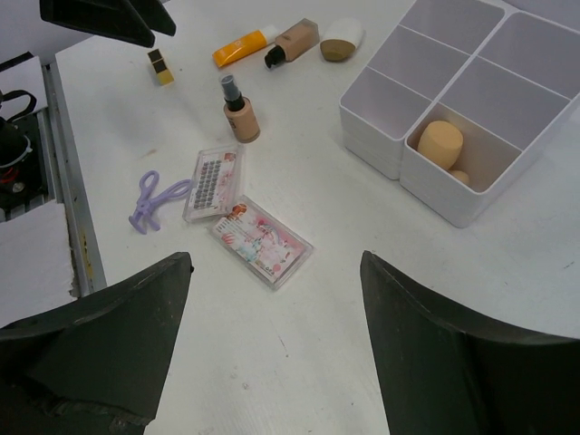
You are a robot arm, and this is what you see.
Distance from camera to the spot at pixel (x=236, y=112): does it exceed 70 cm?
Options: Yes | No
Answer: No
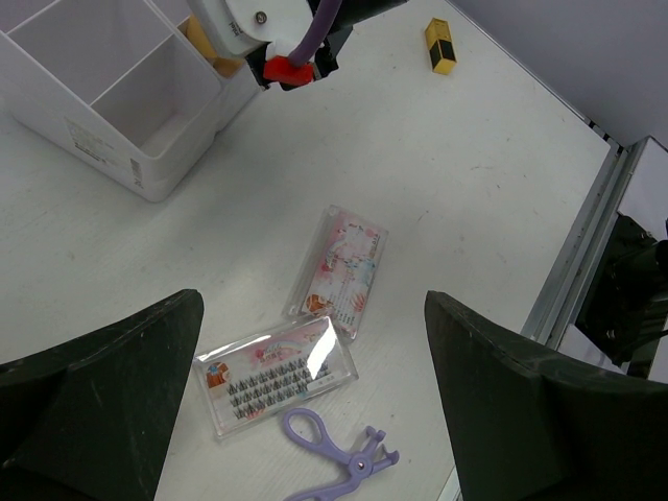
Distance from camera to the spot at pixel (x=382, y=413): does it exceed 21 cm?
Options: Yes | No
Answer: Yes
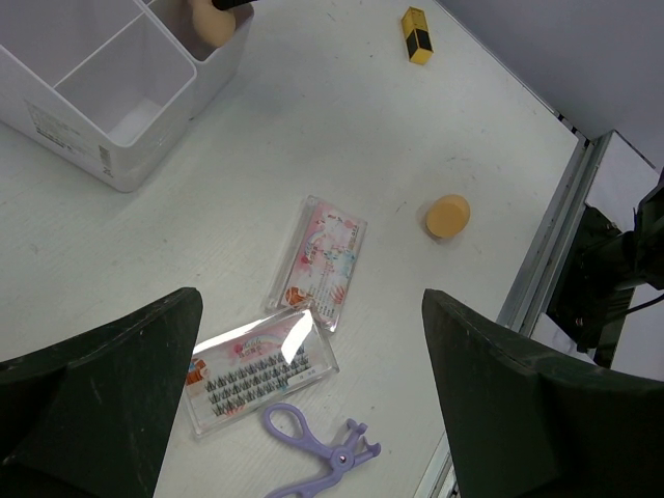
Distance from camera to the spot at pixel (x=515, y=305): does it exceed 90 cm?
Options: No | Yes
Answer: No
